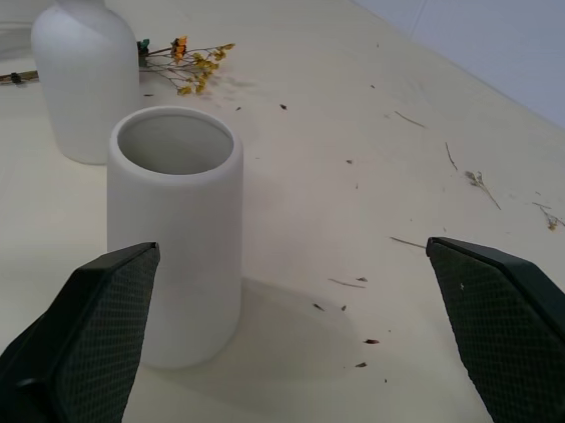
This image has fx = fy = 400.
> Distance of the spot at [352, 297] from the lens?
273 millimeters
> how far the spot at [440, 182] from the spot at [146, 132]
314 millimeters
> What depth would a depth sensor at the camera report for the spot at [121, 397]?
75 millimeters
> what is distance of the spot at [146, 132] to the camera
181 millimeters
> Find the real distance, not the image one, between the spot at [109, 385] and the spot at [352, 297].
220 millimeters
